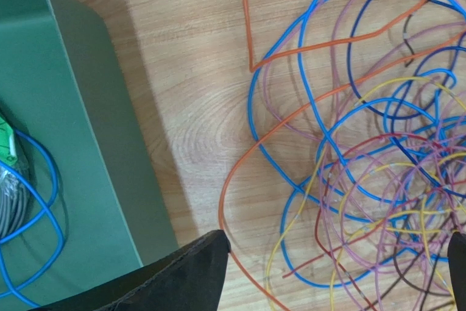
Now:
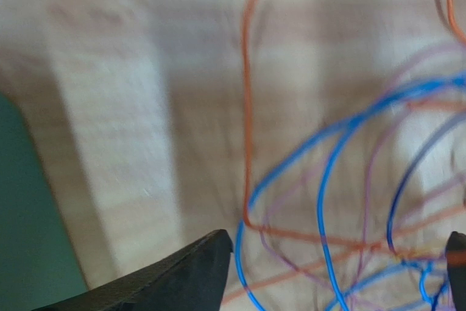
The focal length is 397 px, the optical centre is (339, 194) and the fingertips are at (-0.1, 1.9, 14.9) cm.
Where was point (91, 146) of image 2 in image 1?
[149, 47]
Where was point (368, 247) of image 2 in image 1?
[340, 88]
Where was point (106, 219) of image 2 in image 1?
[159, 99]
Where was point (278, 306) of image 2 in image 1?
[286, 164]
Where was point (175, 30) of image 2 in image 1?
out of view
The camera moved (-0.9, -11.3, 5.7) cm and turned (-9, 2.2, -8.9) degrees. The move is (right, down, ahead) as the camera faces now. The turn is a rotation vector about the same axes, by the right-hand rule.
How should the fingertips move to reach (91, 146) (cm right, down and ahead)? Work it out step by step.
Match in image 1: (149, 47)
Lens distortion: small
Without the rotation = (149, 47) rotated by (9, -2.2, 8.9) degrees = (146, -65)
Parallax in y = -65 - 146 = -211 px
Pixels from centre = -65 - 194 = -259 px
Depth = (focal length × move down - pixels from centre × move ahead) / parallax = (397 × (-11.3) - (-259) × 5.7) / (-211) = (-4486.1 - (-1476.3)) / (-211) = -3009.8 / (-211) = 14.3 cm
Right of the camera = (x - centre x) × depth / focal length = (91 - 339) × 14.3 / 397 = -8.9 cm
Down from the camera = (y - centre y) × depth / focal length = (146 - 194) × 14.3 / 397 = -1.7 cm
From the fingertips = (right, down, depth) - fingertips = (-8.9, -1.7, 14.3) - (-0.1, 1.9, 14.9) = (-8.8, -3.6, -0.6) cm
Between the fingers? no
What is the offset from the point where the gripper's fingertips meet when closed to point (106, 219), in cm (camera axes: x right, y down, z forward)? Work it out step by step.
Match in image 1: (159, 99)
Lens distortion: small
Without the rotation = (159, 99) rotated by (9, -2.2, 8.9) degrees = (152, -3)
Parallax in y = -3 - 219 = -222 px
Pixels from centre = -3 - 194 = -197 px
Depth = (focal length × move down - pixels from centre × move ahead) / parallax = (397 × (-11.3) - (-197) × 5.7) / (-222) = (-4486.1 - (-1122.9)) / (-222) = -3363.2 / (-222) = 15.1 cm
Right of the camera = (x - centre x) × depth / focal length = (106 - 339) × 15.1 / 397 = -8.9 cm
Down from the camera = (y - centre y) × depth / focal length = (219 - 194) × 15.1 / 397 = 1.0 cm
From the fingertips = (right, down, depth) - fingertips = (-8.9, 1.0, 15.1) - (-0.1, 1.9, 14.9) = (-8.8, -0.9, 0.2) cm
Between the fingers? no
